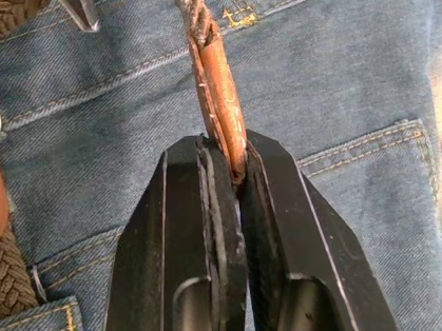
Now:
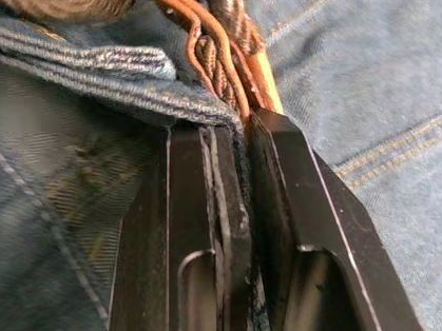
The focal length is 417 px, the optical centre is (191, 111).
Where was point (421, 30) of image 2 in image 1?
[323, 64]
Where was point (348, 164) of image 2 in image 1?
hidden
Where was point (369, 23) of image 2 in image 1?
[266, 59]
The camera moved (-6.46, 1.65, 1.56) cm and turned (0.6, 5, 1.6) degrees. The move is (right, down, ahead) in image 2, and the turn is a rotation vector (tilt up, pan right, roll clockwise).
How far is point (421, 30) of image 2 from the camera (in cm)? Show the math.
In image 1: (323, 64)
Lens distortion: small
Corrected for the turn = (323, 64) rotated by (-0.6, -5, -1.6) degrees = (283, 66)
Parallax in x = 283 - 421 = -138 px
Pixels from centre = 283 - 191 = 92 px
Depth = (focal length * move right - pixels from centre * move ahead) / parallax = (417 * (-6.46) - 92 * 1.56) / (-138) = (-2693.82 - 143.52) / (-138) = -2837.34 / (-138) = 20.6 cm
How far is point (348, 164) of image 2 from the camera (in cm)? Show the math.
In image 1: hidden, so can't triangulate
Depth by eye: about 16.3 cm
